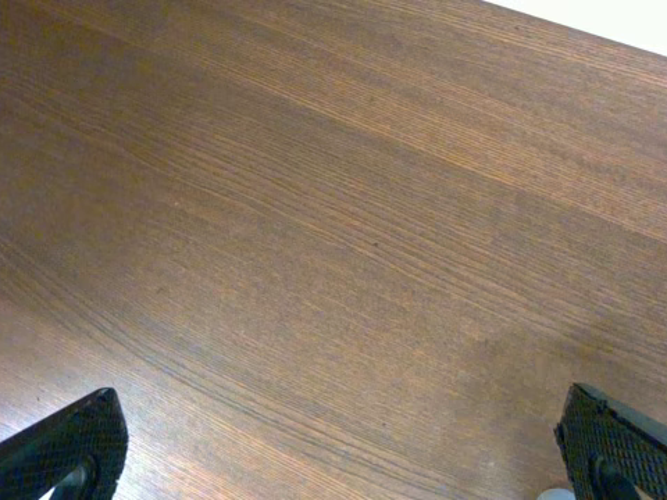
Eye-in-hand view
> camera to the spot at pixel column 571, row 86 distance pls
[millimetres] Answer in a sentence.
Seen from the camera, the spot at pixel column 571, row 86 lies at a depth of 377 mm.
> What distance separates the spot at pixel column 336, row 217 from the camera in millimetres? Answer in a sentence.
The range from the camera to the spot at pixel column 336, row 217 is 397 mm.
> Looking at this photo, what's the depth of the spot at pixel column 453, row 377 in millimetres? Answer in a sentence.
Measured from the camera, the spot at pixel column 453, row 377 is 363 mm away.
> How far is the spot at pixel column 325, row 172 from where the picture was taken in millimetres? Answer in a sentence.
The distance from the camera to the spot at pixel column 325, row 172 is 404 mm.
